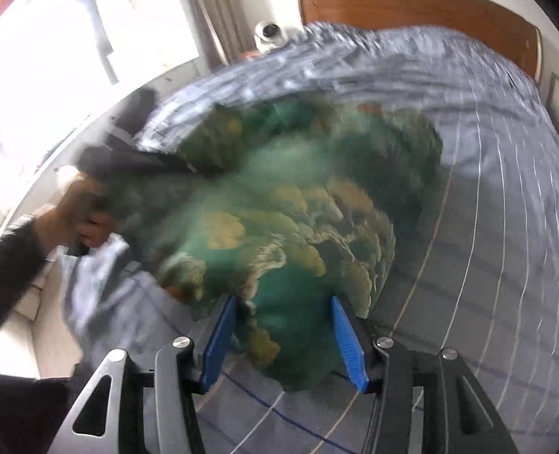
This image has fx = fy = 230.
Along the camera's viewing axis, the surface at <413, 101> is forty centimetres out.
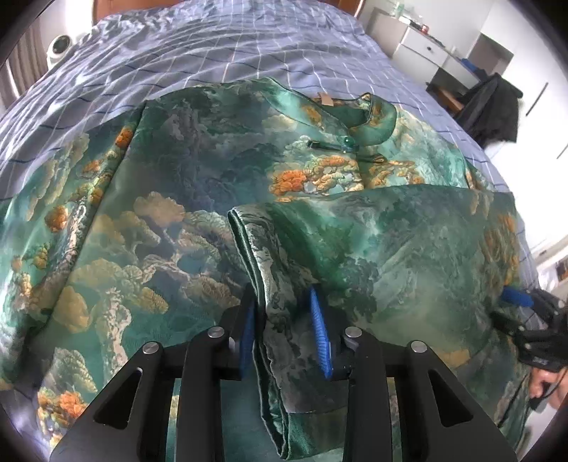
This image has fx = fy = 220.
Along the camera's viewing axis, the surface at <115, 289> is nine centimetres out.
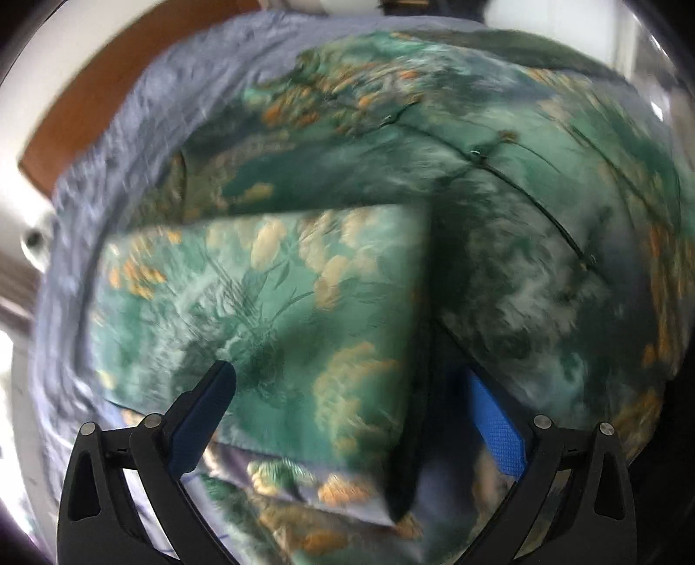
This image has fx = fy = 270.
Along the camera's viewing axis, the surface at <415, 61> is twenty-eight centimetres out.
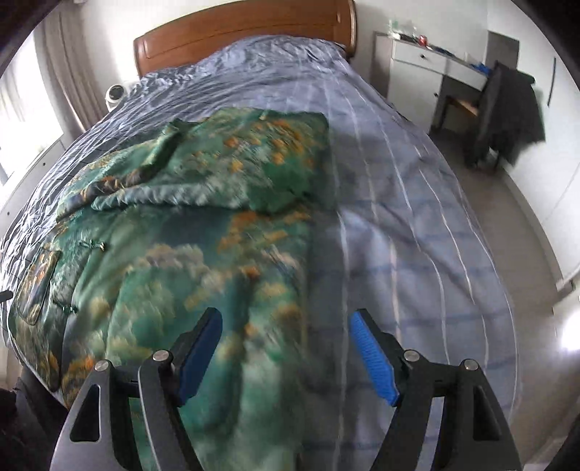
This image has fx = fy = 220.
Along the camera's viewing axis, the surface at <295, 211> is twenty-two centimetres out.
